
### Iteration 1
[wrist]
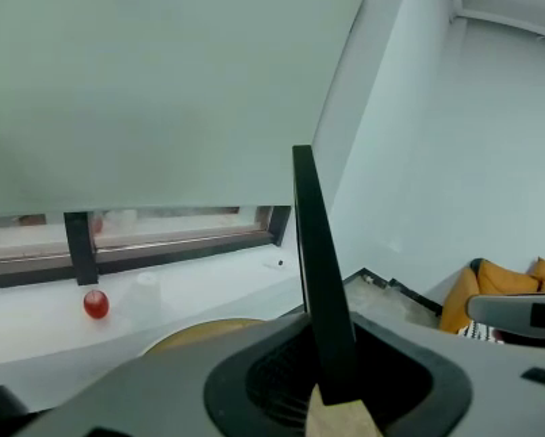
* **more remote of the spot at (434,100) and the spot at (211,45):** The spot at (434,100).
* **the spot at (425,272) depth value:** 1401 mm.

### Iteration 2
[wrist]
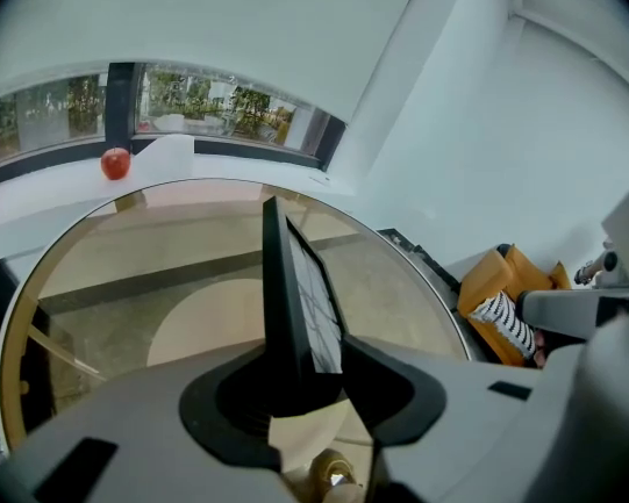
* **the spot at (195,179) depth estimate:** 267 mm.
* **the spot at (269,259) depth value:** 108 mm.

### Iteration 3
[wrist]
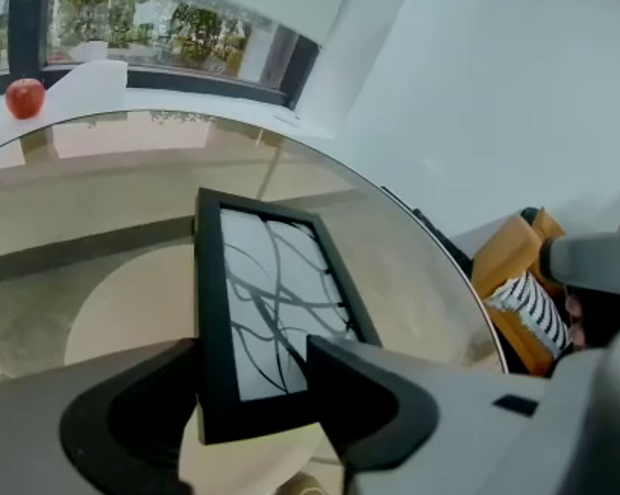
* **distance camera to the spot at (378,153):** 1180 mm.
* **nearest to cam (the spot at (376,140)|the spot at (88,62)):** The spot at (88,62).
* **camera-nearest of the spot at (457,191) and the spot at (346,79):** The spot at (346,79).
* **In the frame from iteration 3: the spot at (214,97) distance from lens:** 599 mm.
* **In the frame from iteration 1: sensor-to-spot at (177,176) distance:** 649 mm.
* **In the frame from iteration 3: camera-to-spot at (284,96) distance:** 828 mm.
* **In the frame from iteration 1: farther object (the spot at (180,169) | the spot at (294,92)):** The spot at (294,92).
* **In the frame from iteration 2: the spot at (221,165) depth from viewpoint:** 517 mm.
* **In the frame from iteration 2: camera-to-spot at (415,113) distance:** 626 mm.
